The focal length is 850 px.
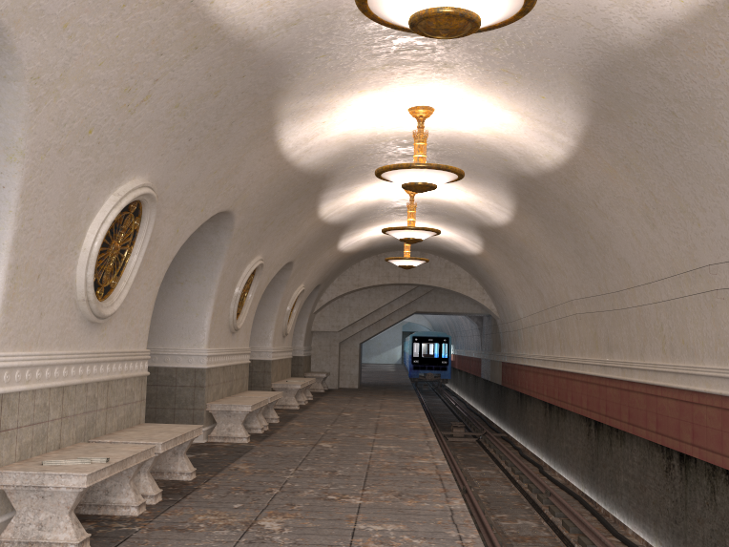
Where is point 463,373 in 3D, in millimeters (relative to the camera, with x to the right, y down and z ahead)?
(4560, 4623, 39058)

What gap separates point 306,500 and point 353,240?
12.2 metres

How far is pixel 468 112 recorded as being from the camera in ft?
31.0

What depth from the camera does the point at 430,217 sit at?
1736 cm

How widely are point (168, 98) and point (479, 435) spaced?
59.5ft

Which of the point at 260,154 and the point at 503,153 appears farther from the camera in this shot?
the point at 503,153

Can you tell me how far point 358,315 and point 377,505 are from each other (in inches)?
691

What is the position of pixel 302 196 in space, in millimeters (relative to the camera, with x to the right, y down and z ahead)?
(-898, -1111, 12158)

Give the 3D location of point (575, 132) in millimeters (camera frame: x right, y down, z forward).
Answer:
(2169, -1449, 8663)

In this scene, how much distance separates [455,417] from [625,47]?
2444 centimetres

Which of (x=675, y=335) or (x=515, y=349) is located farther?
(x=515, y=349)

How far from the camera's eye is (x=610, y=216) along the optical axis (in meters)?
9.96

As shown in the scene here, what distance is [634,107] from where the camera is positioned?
23.7ft

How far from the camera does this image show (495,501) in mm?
13802

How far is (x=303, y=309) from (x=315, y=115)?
1438cm

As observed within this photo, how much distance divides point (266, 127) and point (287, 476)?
11.5 ft

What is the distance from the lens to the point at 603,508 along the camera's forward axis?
12.5 metres

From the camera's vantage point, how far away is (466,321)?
111ft

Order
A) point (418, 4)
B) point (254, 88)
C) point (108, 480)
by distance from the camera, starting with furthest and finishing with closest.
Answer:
1. point (254, 88)
2. point (108, 480)
3. point (418, 4)

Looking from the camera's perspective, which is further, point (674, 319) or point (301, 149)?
point (301, 149)

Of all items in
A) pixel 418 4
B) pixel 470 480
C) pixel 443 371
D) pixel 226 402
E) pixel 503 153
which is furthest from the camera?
pixel 443 371

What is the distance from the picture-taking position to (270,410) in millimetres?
14185

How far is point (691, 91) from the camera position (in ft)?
20.6
